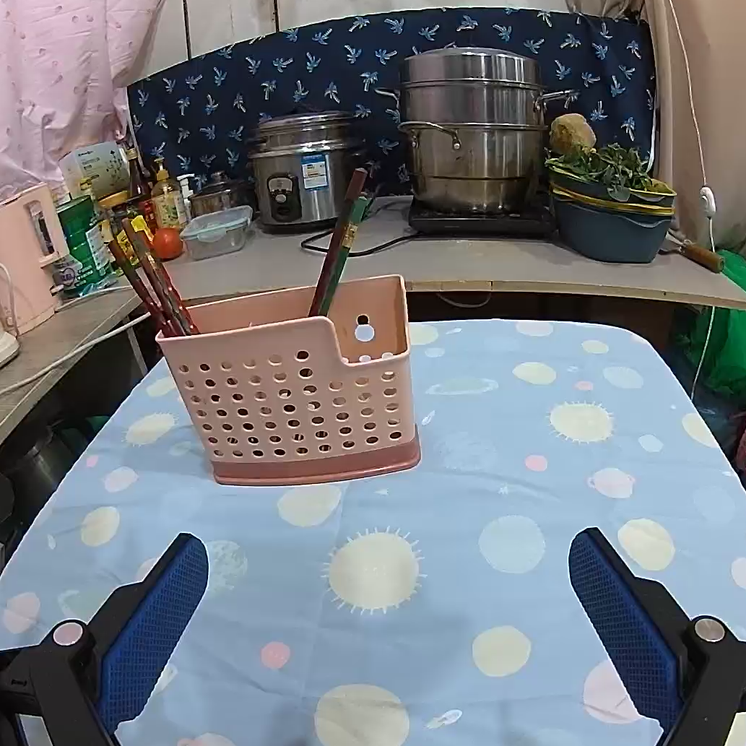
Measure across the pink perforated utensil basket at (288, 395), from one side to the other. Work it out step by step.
True size ≈ 15.8 cm
Edges: (277, 291), (302, 483)
Apparent size = √((302 - 277)² + (483 - 291)²) = 194 px
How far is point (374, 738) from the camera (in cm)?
20.0
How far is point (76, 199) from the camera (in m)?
0.67
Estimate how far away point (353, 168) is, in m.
0.85
